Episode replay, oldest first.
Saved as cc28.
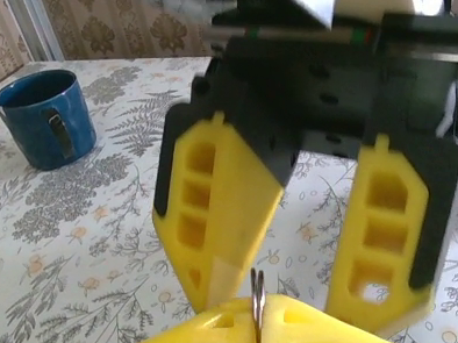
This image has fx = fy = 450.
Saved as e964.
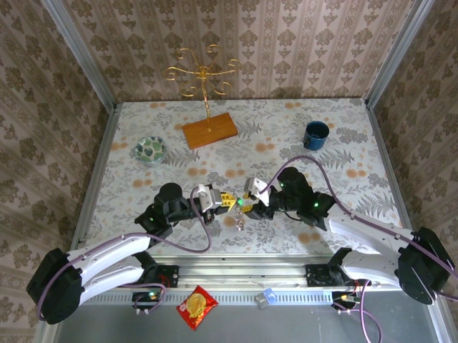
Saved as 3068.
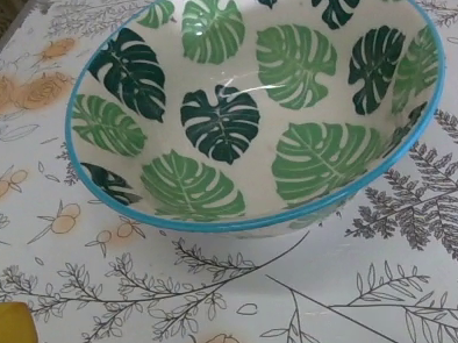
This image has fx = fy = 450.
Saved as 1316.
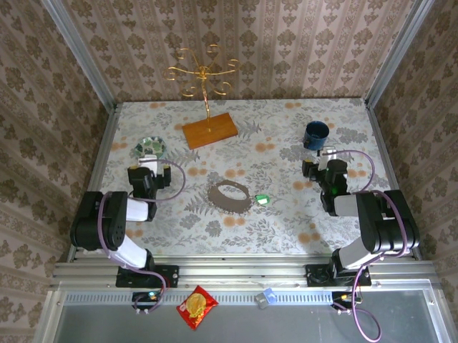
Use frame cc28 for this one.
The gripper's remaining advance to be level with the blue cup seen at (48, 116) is 366 millimeters.
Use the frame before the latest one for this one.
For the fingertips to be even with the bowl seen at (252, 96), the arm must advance 123 millimeters.
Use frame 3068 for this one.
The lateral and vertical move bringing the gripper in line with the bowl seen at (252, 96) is 2 millimeters left and 7 millimeters up.
